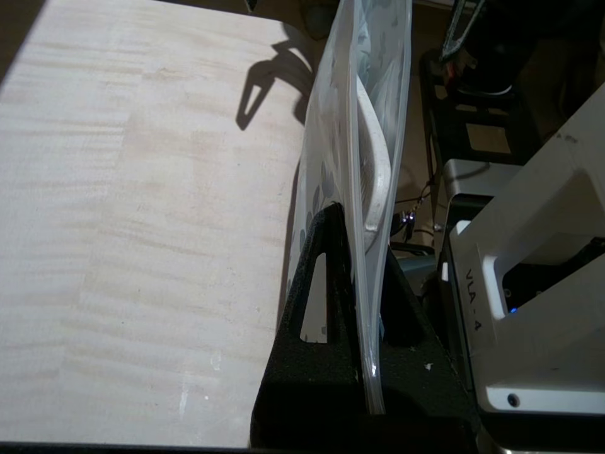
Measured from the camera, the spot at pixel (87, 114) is 263 mm away.
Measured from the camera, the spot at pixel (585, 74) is 1388 mm away.
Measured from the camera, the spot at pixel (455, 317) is 427 mm away.
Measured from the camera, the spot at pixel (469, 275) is 410 mm away.
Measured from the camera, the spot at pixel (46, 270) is 208 mm away.
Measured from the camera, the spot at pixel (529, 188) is 326 mm away.
